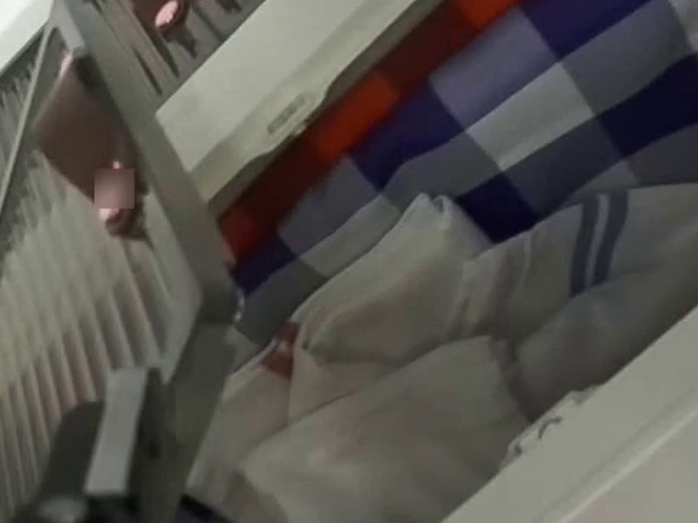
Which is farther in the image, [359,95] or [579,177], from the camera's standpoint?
[579,177]

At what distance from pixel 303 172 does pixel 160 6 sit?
14.1 cm

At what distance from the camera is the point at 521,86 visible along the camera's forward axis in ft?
1.417

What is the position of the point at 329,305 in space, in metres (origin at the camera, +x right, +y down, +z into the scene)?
(-0.009, 0.019, 0.458)

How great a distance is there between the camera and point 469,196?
0.466m

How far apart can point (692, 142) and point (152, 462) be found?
400 mm

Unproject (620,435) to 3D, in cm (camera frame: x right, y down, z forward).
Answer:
(5.9, 3.8, 23.5)

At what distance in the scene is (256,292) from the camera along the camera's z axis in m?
0.456

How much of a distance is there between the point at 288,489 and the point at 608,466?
237mm

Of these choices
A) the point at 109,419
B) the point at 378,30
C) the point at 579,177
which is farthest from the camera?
the point at 579,177

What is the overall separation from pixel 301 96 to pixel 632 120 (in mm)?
150

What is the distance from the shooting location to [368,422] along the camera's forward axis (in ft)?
1.449

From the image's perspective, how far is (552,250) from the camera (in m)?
0.455

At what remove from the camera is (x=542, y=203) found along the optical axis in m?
0.482

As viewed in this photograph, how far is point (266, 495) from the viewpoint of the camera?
453mm

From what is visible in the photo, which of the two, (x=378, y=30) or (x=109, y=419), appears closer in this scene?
(x=109, y=419)

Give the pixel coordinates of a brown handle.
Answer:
[89,145]

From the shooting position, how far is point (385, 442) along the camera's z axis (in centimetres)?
43.6
